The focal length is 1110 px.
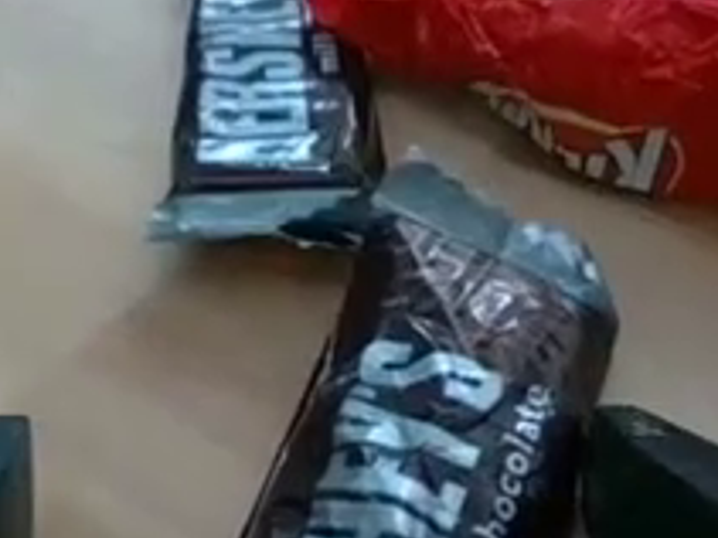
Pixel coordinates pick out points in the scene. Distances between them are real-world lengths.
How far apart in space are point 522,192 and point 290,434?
5.2cm

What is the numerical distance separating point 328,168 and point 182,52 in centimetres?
4.6

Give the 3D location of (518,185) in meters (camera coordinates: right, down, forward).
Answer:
(0.019, -0.010, 0.141)

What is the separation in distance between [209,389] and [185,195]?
0.024m

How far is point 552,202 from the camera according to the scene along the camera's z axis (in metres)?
0.139

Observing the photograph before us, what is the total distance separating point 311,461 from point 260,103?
0.054 meters

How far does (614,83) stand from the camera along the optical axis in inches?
5.22

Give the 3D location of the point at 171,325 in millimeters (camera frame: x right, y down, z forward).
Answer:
(-21, 6, 124)

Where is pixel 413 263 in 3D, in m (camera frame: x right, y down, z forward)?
(0.005, -0.001, 0.112)

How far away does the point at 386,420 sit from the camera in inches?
3.97

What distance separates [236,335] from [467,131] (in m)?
0.046

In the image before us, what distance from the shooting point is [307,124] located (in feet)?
0.439

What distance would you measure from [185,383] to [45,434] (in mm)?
16

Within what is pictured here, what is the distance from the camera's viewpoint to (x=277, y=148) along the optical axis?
0.427 ft

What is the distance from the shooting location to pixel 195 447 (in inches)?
4.42

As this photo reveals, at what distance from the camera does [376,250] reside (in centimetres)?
11.5

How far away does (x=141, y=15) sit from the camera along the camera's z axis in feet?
0.555

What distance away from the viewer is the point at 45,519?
0.348 feet
